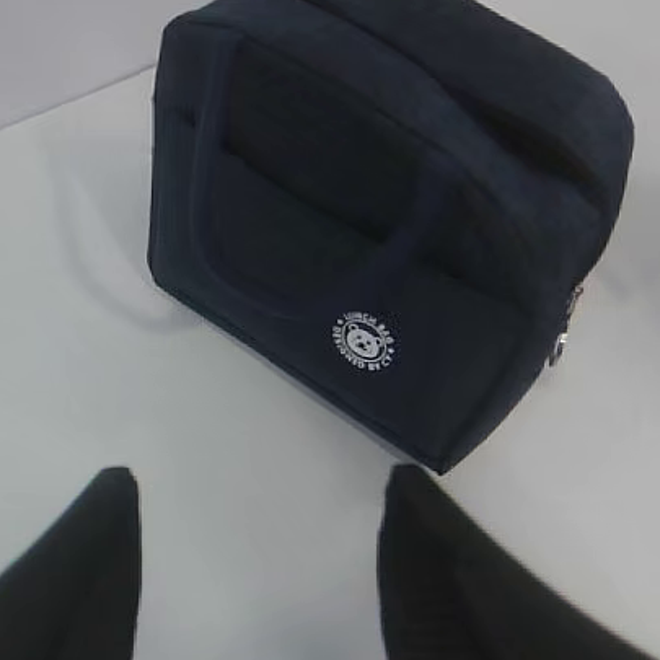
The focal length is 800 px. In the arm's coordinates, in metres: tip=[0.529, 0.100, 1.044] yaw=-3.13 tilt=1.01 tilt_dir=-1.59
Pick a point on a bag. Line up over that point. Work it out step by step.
Bag: pixel (375, 191)
Where the gripper would land: below the image
Gap right in the image ≈ 0.056 m
Gap up in the image ≈ 0.200 m
Image right, in the arm's axes = (cos(yaw), sin(yaw)) = (cos(-3.13), sin(-3.13)) = (-1.000, -0.012)
Image up, in the arm's axes = (-sin(yaw), cos(yaw)) = (0.012, -1.000)
Move = gap right · image right + gap up · image up = 0.056 · (-1.000, -0.012) + 0.200 · (0.012, -1.000) = (-0.054, -0.201) m
New position = tip + move = (0.529, 0.100) + (-0.054, -0.201) = (0.475, -0.101) m
Length of the move = √((-0.054)² + (-0.201)²) = 0.208 m
Lined up to begin with (within 0.02 m)? 0.208 ≥ 0.02, so no
